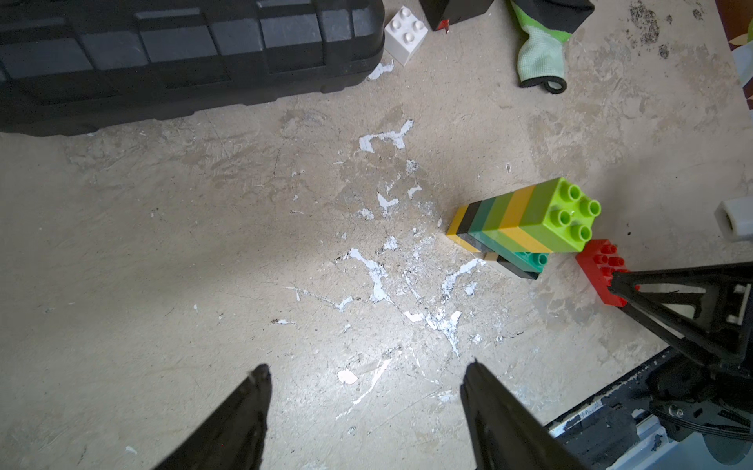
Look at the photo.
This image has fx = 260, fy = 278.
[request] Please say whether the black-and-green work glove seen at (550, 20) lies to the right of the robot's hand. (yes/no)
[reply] yes
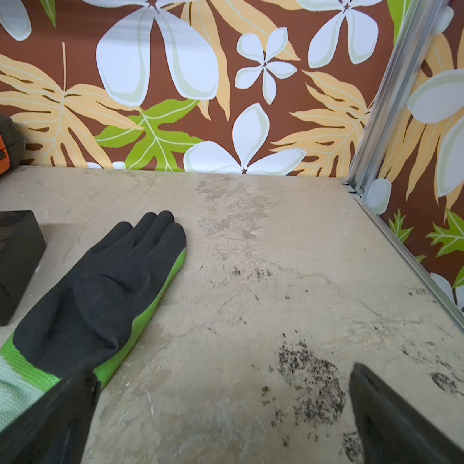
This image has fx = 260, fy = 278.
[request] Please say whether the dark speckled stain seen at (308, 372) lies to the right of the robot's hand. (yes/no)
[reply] yes
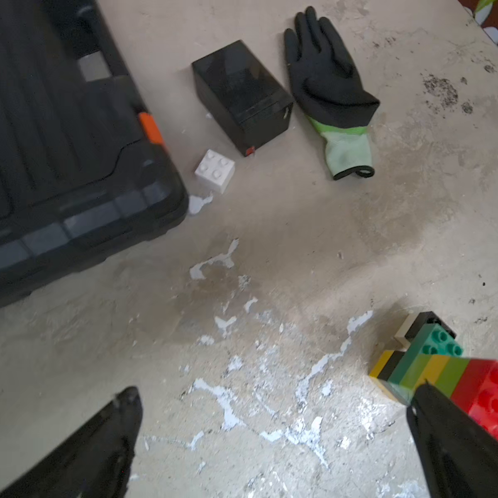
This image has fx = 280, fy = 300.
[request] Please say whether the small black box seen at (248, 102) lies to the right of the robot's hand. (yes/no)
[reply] no
